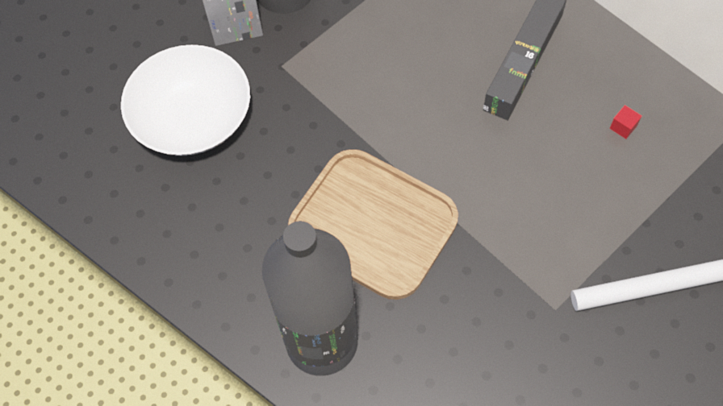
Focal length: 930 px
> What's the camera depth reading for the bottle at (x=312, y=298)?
886 millimetres
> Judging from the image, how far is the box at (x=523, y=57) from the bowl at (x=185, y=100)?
462 millimetres
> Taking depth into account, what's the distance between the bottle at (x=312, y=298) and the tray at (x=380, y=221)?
316 millimetres
